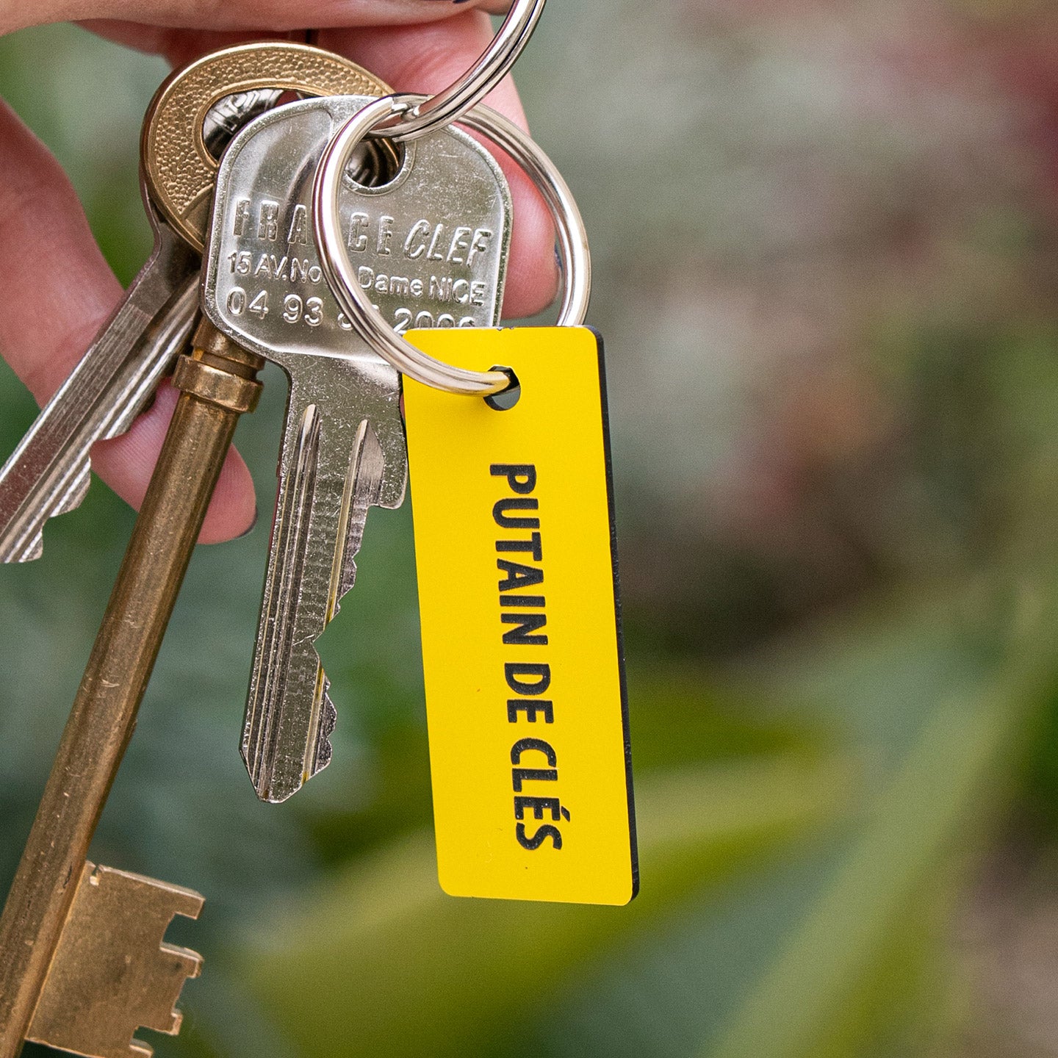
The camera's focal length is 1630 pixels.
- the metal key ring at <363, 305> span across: 23 millimetres
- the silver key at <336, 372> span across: 24 millimetres
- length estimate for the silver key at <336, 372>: 63 millimetres
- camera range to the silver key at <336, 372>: 147 millimetres
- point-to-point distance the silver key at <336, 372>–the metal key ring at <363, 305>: 16 millimetres
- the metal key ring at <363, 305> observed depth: 132 millimetres
